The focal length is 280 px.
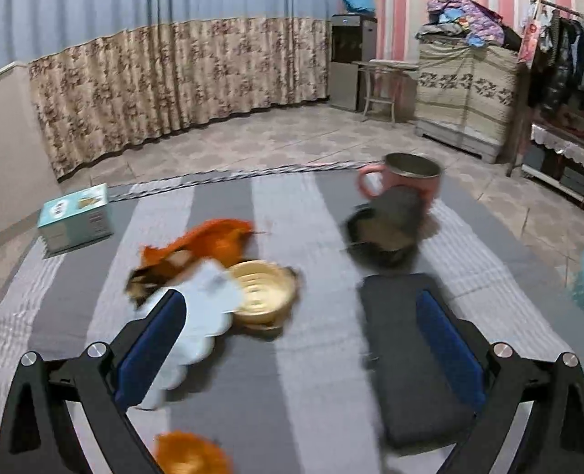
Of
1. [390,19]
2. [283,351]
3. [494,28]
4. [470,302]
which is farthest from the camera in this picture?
[390,19]

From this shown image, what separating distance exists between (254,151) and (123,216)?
1.509 m

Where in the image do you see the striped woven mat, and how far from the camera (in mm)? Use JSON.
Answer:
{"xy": [299, 379], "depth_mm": 189}

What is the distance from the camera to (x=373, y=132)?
208.9 centimetres

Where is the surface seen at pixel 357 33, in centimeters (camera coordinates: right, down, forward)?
(62.4, -193.7, 212.3)

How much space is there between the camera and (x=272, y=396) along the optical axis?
17.8cm

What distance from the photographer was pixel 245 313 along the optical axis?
0.215 m

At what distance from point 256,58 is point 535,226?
2.540 metres

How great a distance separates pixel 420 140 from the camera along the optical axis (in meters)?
1.962

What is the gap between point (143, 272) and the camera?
0.697 ft

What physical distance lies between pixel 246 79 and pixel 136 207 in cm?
235.8

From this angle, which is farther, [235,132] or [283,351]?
[235,132]

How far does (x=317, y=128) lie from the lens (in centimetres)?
214.9

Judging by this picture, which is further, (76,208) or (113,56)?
(113,56)

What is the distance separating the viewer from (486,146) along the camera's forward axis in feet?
5.300

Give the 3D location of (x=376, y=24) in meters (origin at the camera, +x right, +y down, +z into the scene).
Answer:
(0.837, -2.100, 2.121)

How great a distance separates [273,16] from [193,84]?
3.258 ft

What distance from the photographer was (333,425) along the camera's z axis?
0.519ft
